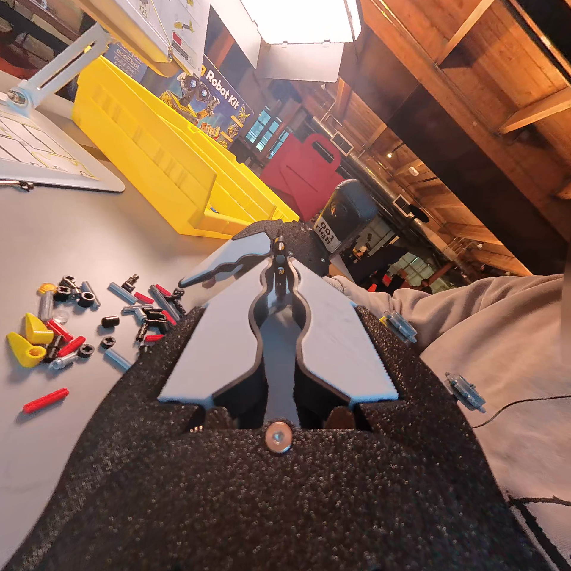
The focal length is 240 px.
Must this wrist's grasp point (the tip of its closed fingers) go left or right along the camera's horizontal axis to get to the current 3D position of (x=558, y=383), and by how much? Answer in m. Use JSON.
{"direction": "right", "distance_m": 0.273}

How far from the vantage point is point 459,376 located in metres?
0.223

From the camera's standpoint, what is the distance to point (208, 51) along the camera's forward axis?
523mm

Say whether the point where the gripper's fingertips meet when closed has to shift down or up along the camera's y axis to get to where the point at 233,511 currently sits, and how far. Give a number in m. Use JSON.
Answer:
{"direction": "down", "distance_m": 0.054}

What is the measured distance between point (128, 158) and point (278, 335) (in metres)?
0.329

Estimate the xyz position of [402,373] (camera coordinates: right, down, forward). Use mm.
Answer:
(34, 26, 70)

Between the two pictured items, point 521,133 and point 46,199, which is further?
point 521,133

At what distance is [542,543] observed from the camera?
181 millimetres

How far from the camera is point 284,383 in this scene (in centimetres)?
25.5

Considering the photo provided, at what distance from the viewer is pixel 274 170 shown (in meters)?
1.080

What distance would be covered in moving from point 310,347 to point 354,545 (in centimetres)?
4.6

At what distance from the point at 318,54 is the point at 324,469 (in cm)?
75.7

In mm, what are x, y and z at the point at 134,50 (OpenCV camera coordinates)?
(-159, -248, 252)

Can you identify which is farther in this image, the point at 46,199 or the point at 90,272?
the point at 46,199

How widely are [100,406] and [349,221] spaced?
21.5 cm

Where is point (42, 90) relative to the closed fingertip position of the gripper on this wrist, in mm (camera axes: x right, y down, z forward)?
(-269, -201, 112)

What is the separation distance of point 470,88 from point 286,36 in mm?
4019

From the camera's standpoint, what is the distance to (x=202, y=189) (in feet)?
1.004

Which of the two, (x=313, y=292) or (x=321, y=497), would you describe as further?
(x=313, y=292)

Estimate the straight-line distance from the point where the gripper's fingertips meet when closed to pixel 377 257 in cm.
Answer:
151.2

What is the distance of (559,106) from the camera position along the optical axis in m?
2.383

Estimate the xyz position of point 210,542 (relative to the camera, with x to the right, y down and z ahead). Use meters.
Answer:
(-0.012, 0.042, 0.039)

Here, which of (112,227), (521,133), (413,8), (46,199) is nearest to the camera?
(46,199)

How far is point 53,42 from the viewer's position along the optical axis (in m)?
1.307

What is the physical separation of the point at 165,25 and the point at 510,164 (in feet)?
15.293

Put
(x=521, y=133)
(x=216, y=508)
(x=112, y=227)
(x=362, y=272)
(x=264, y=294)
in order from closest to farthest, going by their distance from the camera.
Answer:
1. (x=216, y=508)
2. (x=264, y=294)
3. (x=112, y=227)
4. (x=362, y=272)
5. (x=521, y=133)

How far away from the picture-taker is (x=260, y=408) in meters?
0.203
